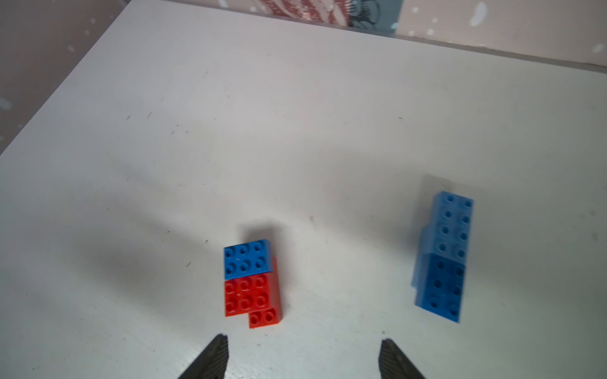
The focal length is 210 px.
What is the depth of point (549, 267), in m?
0.217
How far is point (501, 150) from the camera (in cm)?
24.6
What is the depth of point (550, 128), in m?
0.244
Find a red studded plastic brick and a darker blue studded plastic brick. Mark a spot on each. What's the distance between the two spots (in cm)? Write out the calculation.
Red studded plastic brick: pixel (251, 292), depth ≈ 20.5 cm
Darker blue studded plastic brick: pixel (247, 258), depth ≈ 21.4 cm
Offset across the image ≈ 2.9 cm
Depth offset = 21.4 − 20.5 = 0.9 cm
Total distance = √(offset across the image² + depth offset²) = √(2.9² + 0.9²) = 3.0 cm
